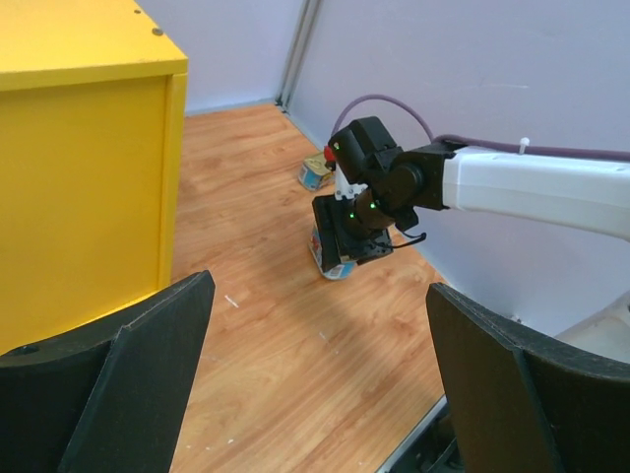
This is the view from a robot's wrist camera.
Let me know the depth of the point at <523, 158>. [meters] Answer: 0.330
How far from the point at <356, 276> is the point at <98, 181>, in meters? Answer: 0.443
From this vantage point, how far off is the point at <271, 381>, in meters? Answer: 0.506
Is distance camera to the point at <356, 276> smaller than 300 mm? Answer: No
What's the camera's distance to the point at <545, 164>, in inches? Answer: 12.3
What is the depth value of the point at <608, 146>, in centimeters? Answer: 54.1
